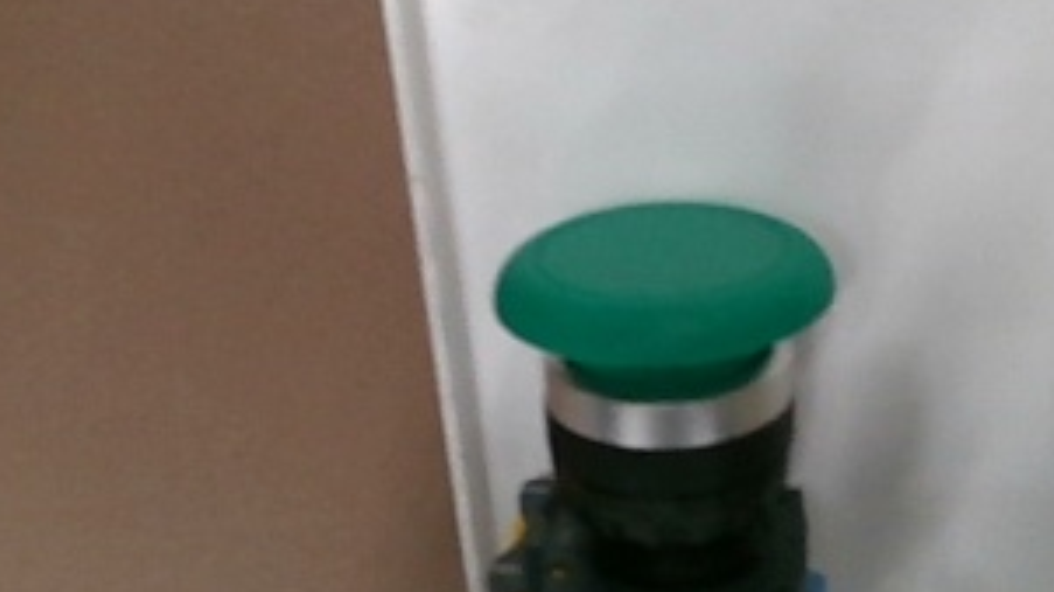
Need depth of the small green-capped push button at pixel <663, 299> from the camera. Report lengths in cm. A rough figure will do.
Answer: Depth: 15 cm.
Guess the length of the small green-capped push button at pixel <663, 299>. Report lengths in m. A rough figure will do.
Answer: Looks like 0.04 m.
